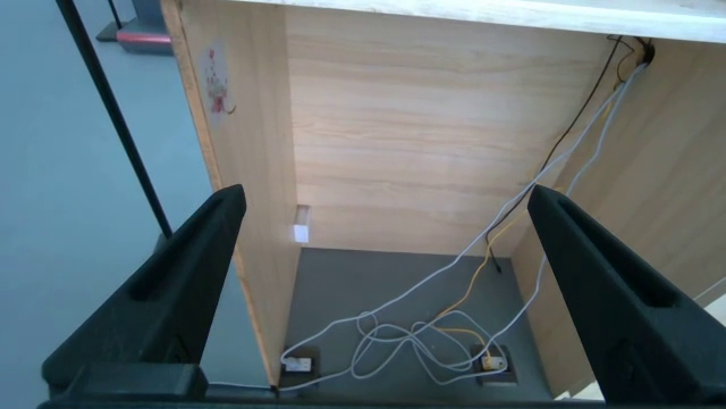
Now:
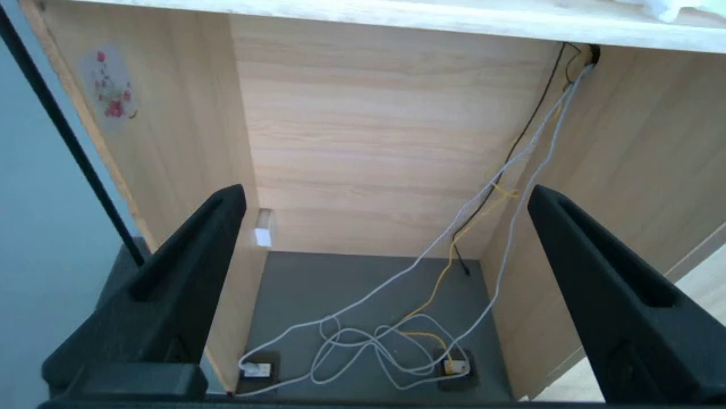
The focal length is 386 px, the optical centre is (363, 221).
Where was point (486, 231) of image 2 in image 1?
[520, 229]
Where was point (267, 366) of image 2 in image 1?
[307, 361]
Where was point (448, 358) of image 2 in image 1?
[487, 354]
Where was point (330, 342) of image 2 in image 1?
[368, 338]
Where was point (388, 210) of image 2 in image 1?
[425, 208]
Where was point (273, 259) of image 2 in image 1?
[309, 256]
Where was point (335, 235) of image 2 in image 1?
[369, 232]
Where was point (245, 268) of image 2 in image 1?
[287, 264]
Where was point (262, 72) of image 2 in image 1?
[313, 69]
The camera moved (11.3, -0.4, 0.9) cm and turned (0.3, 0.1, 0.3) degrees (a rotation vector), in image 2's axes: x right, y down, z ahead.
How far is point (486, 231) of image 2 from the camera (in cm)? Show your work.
In image 1: (520, 229)
Lens distortion: small
Corrected for the turn = (520, 229) rotated by (-0.3, -0.1, -0.3) degrees = (519, 230)
Parallax in x = 519 - 486 = 33 px
Pixels from centre = 519 - 363 = 156 px
Depth = (focal length × move right - pixels from centre × move ahead) / parallax = (386 × 11.3 - 156 × 0.9) / 33 = (4361.8 - 140.4) / 33 = 4221.4 / 33 = 127.9 cm
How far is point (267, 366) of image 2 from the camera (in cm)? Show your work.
In image 1: (307, 361)
Lens distortion: small
Corrected for the turn = (307, 361) rotated by (-0.3, -0.1, -0.3) degrees = (307, 364)
Parallax in x = 307 - 267 = 40 px
Pixels from centre = 307 - 363 = -56 px
Depth = (focal length × move right - pixels from centre × move ahead) / parallax = (386 × 11.3 - (-56) × 0.9) / 40 = (4361.8 - (-50.4)) / 40 = 4412.2 / 40 = 110.3 cm
